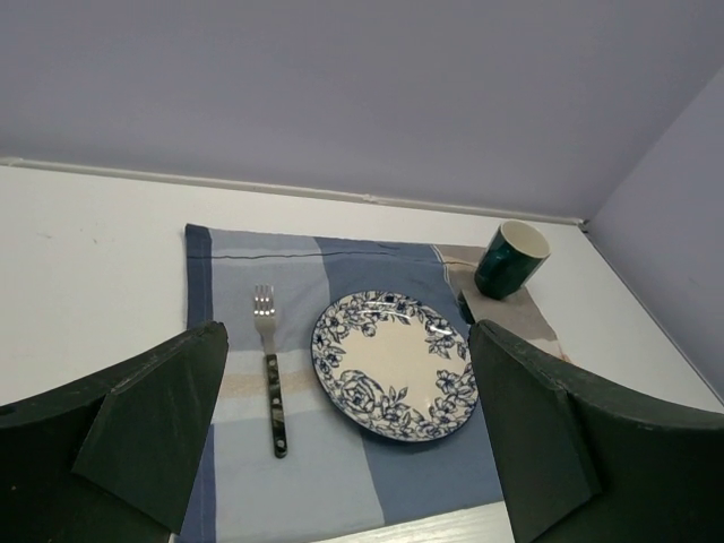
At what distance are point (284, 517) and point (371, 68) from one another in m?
0.582

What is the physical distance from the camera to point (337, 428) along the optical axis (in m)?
0.470

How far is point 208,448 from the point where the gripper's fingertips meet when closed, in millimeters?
335

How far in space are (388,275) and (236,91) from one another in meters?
0.340

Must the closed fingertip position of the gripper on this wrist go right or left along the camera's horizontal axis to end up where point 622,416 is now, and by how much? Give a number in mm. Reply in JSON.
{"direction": "right", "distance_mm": 44}

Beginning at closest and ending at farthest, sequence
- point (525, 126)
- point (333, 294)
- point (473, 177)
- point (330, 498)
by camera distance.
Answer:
point (330, 498) < point (333, 294) < point (525, 126) < point (473, 177)

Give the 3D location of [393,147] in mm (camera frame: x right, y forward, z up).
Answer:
(47, 752, 222)

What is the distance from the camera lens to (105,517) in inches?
3.23

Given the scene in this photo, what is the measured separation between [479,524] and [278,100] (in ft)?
1.971

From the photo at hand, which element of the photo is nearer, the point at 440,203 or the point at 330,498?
the point at 330,498

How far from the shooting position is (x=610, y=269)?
2.918 ft

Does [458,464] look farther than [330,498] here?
Yes

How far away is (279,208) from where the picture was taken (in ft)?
2.297

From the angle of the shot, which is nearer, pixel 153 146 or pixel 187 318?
pixel 187 318

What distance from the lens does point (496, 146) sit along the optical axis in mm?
799

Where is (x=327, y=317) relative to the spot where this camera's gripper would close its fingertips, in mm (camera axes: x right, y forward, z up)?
(-41, 405, -33)

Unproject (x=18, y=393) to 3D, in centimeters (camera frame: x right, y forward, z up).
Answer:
(-31.6, 39.9, -10.5)

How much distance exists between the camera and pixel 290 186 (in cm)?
75.5

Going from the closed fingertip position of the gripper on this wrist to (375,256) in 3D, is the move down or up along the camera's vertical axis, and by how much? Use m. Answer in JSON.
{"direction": "up", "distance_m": 0.049}

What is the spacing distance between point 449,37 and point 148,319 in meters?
0.554

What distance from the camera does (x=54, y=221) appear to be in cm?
54.8

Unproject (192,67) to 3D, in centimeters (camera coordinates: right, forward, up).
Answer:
(-23.0, 58.5, 28.1)

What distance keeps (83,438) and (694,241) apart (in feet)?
3.245

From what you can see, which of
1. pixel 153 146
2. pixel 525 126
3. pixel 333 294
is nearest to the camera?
pixel 333 294

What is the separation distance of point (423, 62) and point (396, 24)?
72 mm

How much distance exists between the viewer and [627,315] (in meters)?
0.794

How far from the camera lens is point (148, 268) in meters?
0.542
